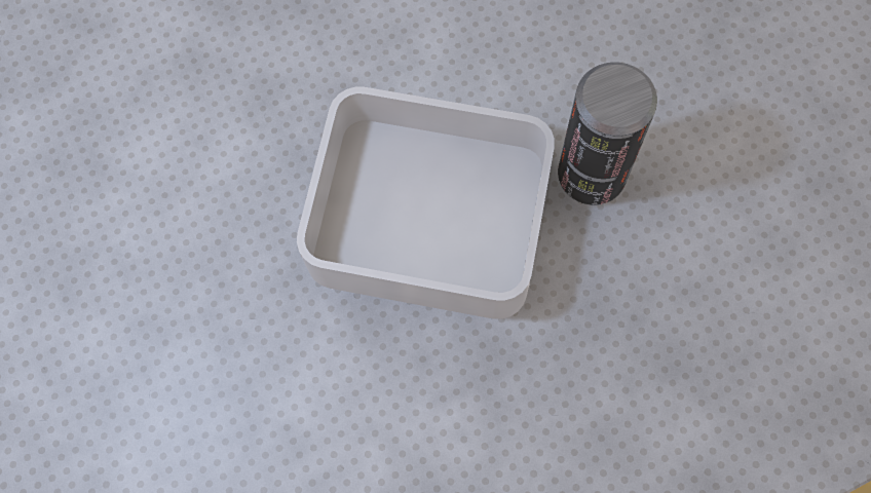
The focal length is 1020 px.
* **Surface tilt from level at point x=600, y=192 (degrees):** 90
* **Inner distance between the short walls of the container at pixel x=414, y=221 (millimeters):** 157
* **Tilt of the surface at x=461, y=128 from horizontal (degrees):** 90
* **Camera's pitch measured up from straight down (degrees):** 19
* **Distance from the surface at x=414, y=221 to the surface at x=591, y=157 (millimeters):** 150
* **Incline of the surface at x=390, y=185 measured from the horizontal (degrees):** 0
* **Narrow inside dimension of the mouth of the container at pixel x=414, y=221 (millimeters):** 132
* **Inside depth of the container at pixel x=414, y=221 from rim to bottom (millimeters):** 46
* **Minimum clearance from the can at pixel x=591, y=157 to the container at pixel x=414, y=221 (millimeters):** 7
